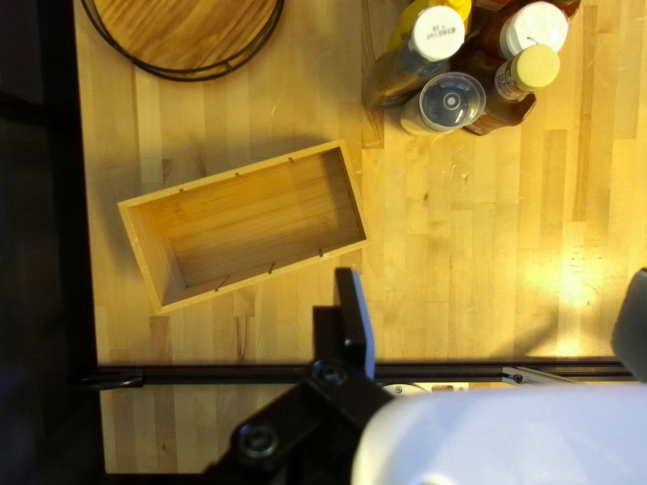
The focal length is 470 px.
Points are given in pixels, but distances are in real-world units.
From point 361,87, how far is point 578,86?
0.868 ft

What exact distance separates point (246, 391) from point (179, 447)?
0.126 meters

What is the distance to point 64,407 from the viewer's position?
2.491 feet

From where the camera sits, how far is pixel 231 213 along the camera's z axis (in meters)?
0.595

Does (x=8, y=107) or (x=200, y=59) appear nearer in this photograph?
(x=200, y=59)

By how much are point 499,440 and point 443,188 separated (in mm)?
560

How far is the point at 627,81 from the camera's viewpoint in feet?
1.979

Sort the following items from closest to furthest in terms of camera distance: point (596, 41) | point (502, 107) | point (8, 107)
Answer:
point (502, 107)
point (596, 41)
point (8, 107)

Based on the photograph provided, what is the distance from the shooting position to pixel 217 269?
602mm

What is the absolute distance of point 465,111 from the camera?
1.558 feet

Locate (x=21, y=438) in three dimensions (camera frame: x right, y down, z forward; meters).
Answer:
(-0.439, 0.286, 0.653)

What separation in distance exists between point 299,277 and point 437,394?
538 mm

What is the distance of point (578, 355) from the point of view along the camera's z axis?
2.090 ft

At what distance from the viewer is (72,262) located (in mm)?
806

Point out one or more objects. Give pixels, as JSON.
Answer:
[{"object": "clear cup", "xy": [452, 101]}]

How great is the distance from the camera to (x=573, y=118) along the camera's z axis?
60.6 cm

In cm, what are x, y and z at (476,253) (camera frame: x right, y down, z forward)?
(19.5, 1.4, 61.9)

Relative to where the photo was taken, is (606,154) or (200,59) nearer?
(200,59)
